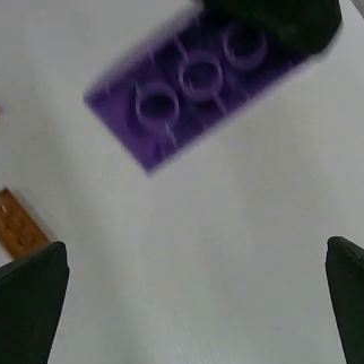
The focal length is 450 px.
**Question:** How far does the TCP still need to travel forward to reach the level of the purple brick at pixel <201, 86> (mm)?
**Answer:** 24 millimetres

